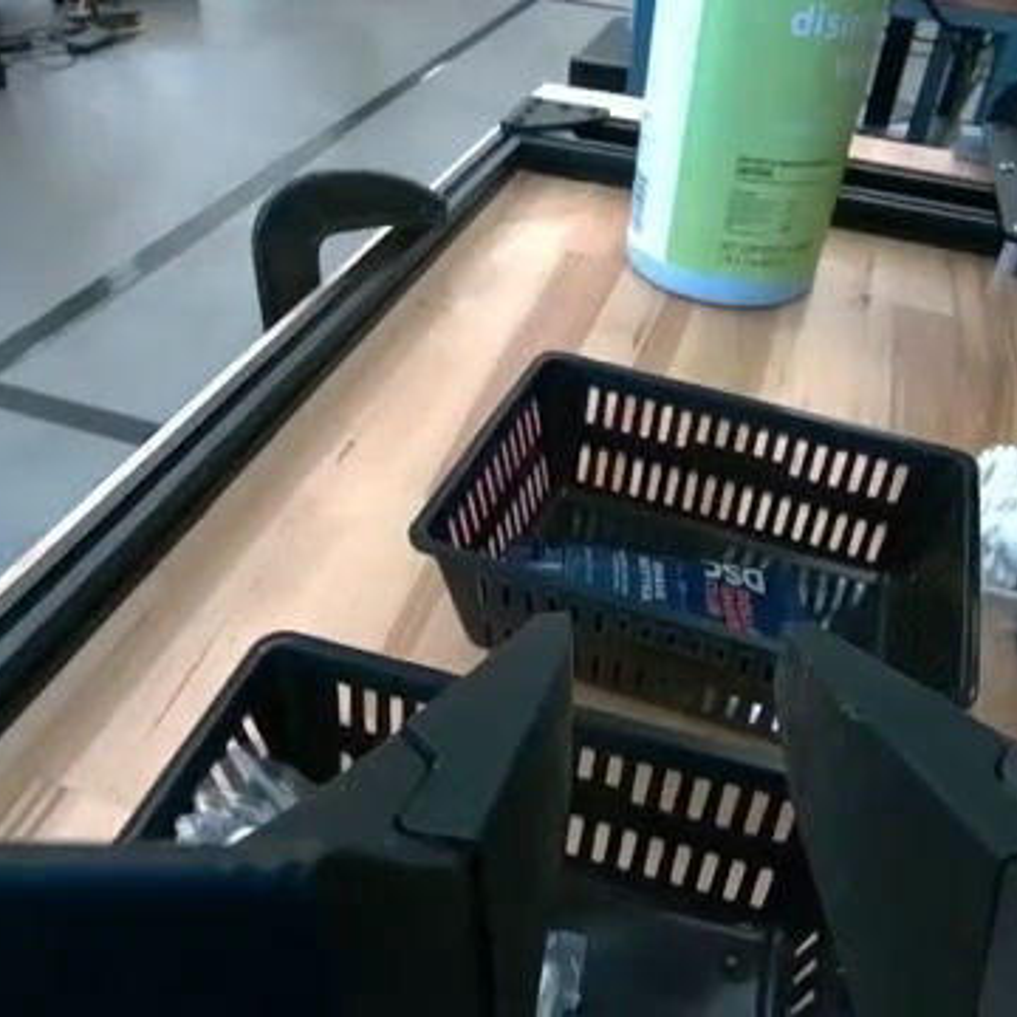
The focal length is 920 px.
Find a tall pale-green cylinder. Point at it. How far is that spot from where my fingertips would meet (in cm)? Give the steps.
Where the fingertips would meet: at (678, 677), depth ≈ 11.0 cm
Tall pale-green cylinder: at (761, 60), depth ≈ 40.9 cm
Ahead = object depth - fingertip depth = 40.9 - 11.0 = 29.9 cm
Right of the fingertips ≈ 6.5 cm
Down from the fingertips ≈ -22.4 cm
Total distance = √(ahead² + right² + down²) = √(29.9² + 6.5² + (-22.4)²) = 37.9 cm
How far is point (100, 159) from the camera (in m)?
2.72
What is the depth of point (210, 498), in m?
0.34
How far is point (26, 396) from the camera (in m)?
1.82
